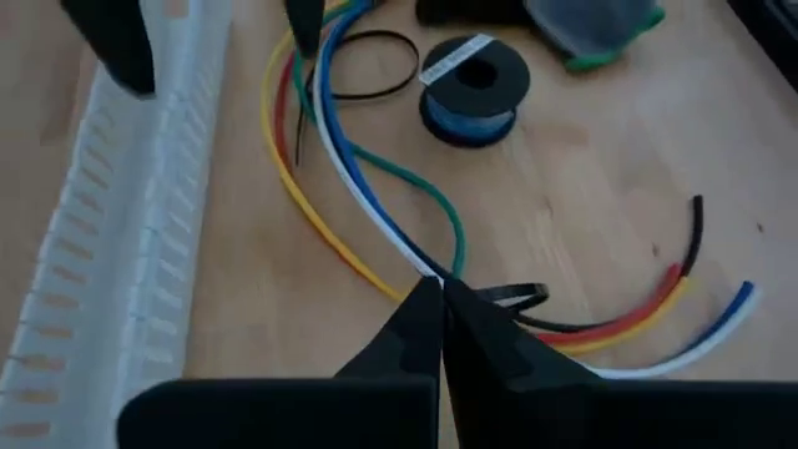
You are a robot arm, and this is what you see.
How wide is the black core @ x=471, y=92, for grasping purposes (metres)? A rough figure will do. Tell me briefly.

The width of the black core @ x=471, y=92 is 0.06 m.

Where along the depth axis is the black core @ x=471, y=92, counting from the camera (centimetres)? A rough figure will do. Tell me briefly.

Seen from the camera, the black core @ x=471, y=92 lies at a depth of 26 cm.

